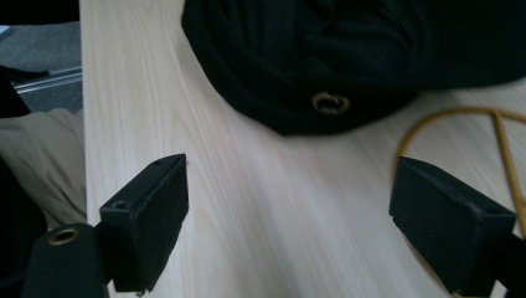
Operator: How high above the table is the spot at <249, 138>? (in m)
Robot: approximately 0.000 m
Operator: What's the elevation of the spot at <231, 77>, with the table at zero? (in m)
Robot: approximately 0.025 m
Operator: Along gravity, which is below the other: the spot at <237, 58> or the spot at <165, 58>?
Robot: the spot at <165, 58>
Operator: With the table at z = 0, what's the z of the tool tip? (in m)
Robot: approximately 0.069 m
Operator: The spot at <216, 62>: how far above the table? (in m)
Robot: approximately 0.028 m
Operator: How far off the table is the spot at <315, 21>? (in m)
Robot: approximately 0.019 m
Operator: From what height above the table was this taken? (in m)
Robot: approximately 0.171 m
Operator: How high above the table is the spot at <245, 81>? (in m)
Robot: approximately 0.027 m
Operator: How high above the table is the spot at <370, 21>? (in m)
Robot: approximately 0.019 m
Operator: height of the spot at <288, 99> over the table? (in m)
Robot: approximately 0.026 m
